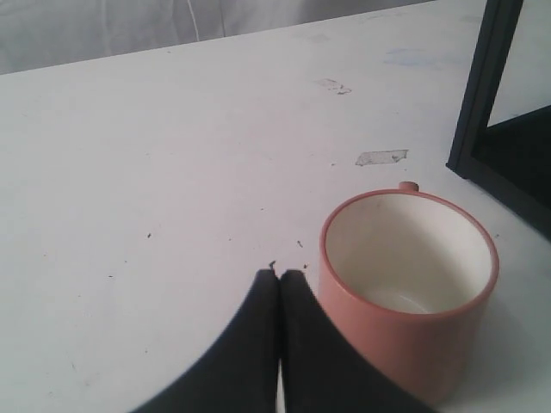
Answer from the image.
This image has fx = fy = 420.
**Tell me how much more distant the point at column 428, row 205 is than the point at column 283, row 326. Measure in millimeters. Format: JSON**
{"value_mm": 139}

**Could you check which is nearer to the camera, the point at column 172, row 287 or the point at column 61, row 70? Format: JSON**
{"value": "point at column 172, row 287"}

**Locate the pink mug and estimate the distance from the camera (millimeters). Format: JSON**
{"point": [409, 285], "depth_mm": 274}

